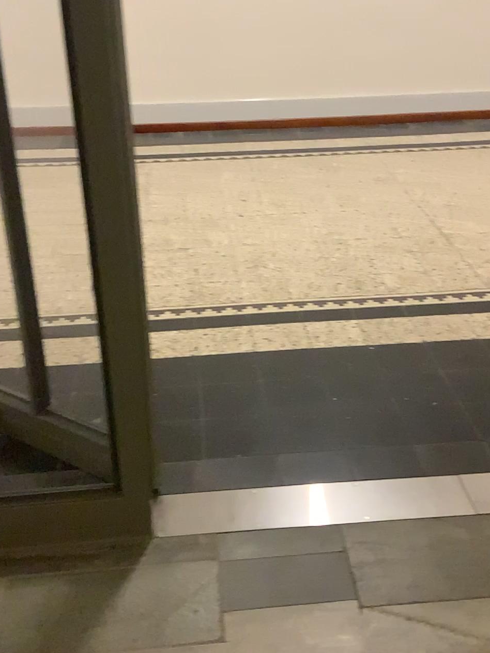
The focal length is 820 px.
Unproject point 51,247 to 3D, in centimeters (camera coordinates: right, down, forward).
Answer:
(-62, -25, 263)

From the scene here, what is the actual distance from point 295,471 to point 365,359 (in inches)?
26.7

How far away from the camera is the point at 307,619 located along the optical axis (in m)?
1.82

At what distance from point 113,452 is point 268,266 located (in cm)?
168

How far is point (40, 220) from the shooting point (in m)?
2.56

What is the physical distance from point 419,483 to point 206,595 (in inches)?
26.5

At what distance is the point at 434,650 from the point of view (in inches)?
68.3

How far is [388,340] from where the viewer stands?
2.95 m

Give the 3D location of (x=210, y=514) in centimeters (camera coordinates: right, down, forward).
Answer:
(-9, 48, 213)

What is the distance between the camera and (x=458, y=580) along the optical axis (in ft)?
6.25

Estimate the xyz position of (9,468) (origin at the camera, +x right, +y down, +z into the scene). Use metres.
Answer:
(-0.63, 0.38, 2.23)

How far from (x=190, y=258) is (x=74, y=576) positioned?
74.4 inches

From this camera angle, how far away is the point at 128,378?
1.94m

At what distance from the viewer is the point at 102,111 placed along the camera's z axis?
63.3 inches

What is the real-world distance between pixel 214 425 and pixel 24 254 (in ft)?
3.10

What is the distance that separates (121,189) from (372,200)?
2.74 meters

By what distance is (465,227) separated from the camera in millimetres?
3918

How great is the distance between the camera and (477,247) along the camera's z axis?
12.1ft
